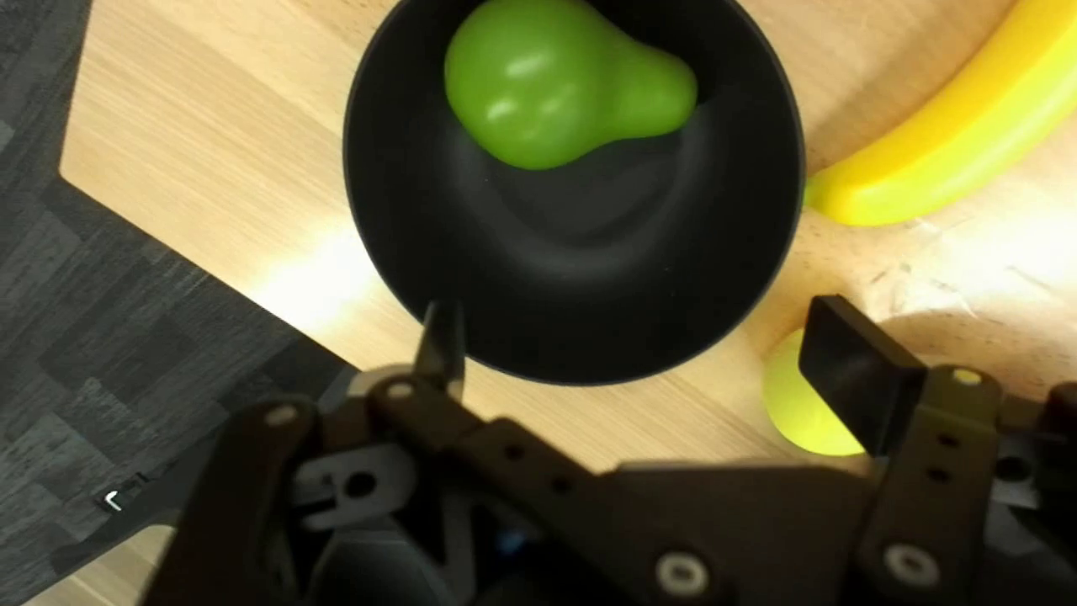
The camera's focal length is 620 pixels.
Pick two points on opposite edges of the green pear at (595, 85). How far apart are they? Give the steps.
Actual size ≈ 9.3 cm
Opposite edges: (444, 85), (697, 85)
Size in pixels = 697 − 444 = 253 px
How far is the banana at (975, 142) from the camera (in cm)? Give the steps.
Actual size ≈ 3.7 cm
Opposite edges: (935, 95), (1001, 172)
Size in pixels = √((1001 − 935)² + (172 − 95)²) = 101 px
Distance from the camera = focal length × actual size ÷ size in pixels = 620 × 3.7 ÷ 101 = 22.7 cm
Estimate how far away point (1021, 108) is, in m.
0.212
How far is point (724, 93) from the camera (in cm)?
23.3
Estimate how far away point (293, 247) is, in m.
0.340
